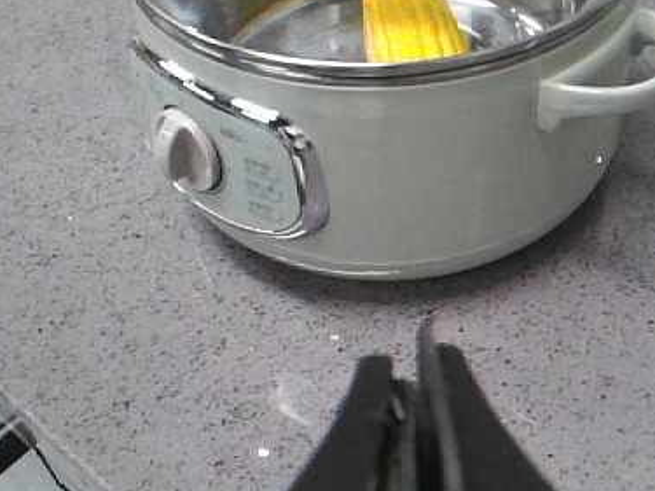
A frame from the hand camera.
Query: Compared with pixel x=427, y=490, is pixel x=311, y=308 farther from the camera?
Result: Yes.
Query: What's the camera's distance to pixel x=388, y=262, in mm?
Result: 384 mm.
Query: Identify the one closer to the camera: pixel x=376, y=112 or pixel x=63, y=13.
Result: Pixel x=376, y=112.
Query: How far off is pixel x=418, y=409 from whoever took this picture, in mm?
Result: 98 mm.
